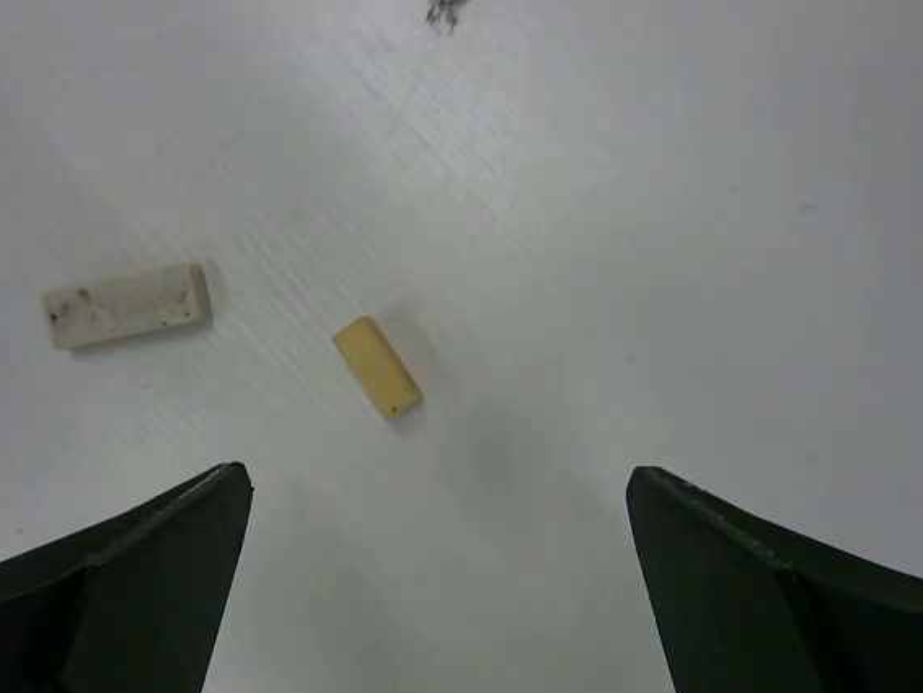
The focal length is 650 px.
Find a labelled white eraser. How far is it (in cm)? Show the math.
Pixel: (116, 308)
Opposite edges: (48, 322), (206, 290)
Apparent size = sqrt((206 - 48)^2 + (322 - 290)^2) = 161 px
True size ≈ 5.7 cm
Depth = focal length * true size / apparent size = 650 * 5.7 / 161 = 23.0 cm
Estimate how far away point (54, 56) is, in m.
0.225
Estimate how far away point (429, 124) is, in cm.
22.1
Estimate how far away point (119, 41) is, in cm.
22.3
